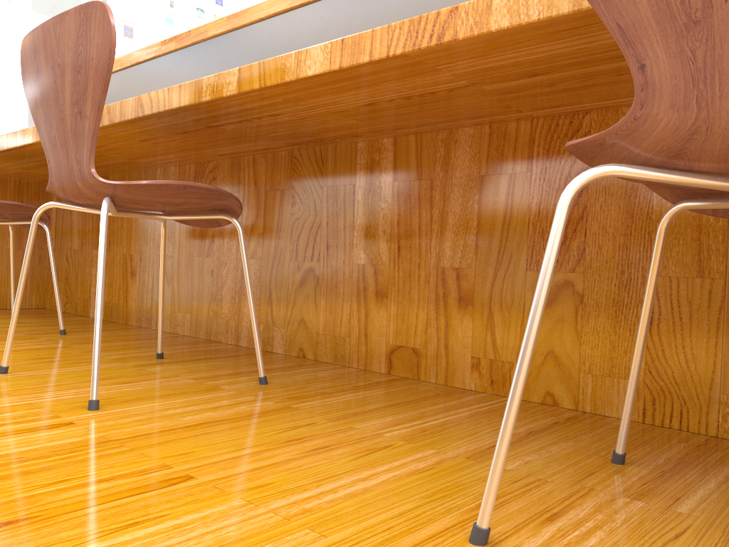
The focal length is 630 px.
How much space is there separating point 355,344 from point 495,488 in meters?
0.98

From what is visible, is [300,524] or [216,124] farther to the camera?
[216,124]

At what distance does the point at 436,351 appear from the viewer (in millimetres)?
1393

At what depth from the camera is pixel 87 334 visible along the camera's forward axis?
6.53 ft

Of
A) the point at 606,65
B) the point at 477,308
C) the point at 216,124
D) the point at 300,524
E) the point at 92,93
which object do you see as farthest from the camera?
the point at 216,124

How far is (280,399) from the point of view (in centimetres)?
117

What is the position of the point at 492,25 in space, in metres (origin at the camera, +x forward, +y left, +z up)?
(0.80, -0.16, 0.31)

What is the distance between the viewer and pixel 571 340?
1190mm

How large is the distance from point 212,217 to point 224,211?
3cm

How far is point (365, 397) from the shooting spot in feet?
4.00

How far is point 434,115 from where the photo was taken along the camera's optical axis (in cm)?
125

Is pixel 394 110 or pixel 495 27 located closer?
pixel 495 27

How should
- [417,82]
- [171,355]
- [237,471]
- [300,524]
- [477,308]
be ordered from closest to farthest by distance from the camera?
[300,524] < [237,471] < [417,82] < [477,308] < [171,355]

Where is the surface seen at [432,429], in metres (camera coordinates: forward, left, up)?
(1.01, -0.11, -0.25)

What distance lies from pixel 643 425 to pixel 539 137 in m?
0.57

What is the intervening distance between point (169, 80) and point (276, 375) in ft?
4.31

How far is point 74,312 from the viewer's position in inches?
102

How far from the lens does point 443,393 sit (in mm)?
1291

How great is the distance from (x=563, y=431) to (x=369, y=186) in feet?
2.48

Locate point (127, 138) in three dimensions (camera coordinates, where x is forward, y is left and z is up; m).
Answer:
(1.64, 0.61, 0.35)

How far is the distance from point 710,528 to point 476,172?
84 cm

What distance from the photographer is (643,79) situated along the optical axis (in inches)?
21.1

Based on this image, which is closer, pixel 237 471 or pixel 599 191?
pixel 237 471
